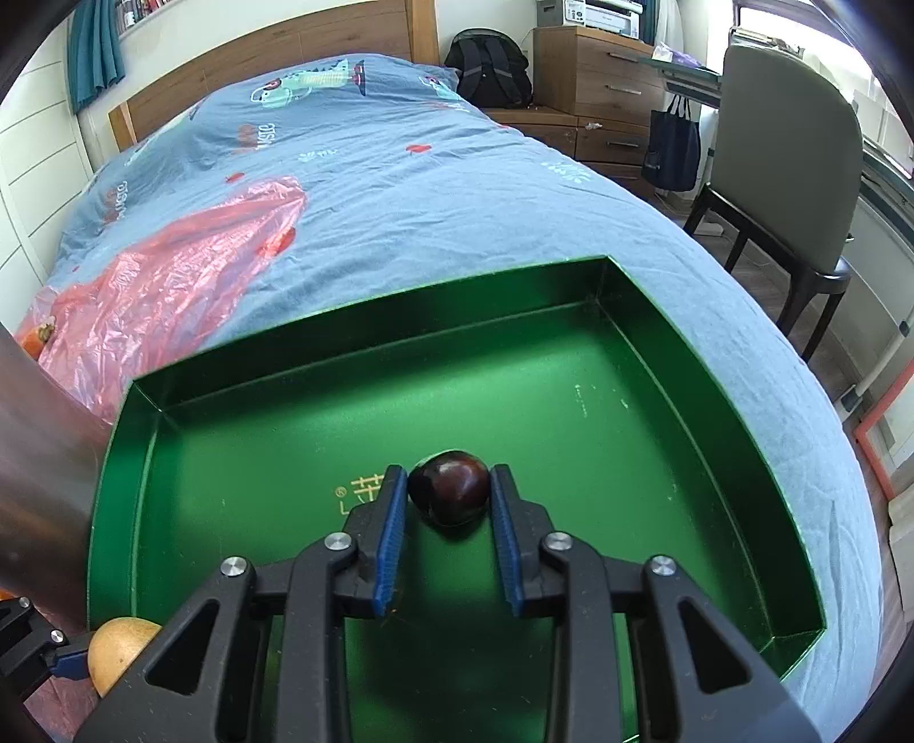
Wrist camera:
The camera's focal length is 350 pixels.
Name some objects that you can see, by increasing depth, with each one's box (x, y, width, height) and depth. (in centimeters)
green metal tray: [88, 258, 736, 485], 15.4 cm
dark blue tote bag: [642, 97, 58, 94], 92.1 cm
wooden drawer cabinet: [575, 117, 73, 49], 110.0 cm

